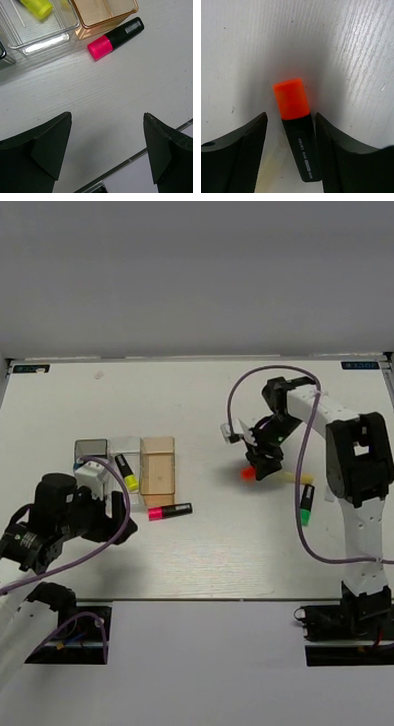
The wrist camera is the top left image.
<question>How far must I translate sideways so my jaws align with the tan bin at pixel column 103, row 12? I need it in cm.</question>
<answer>1.0 cm left</answer>
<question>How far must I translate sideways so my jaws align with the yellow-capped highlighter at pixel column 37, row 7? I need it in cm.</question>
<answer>9.5 cm left</answer>
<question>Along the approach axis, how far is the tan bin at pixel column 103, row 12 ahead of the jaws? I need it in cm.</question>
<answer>18.6 cm</answer>
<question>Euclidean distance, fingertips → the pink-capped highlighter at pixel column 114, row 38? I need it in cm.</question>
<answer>14.7 cm</answer>
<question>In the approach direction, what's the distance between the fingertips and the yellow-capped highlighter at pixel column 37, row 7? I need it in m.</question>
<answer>0.140 m</answer>
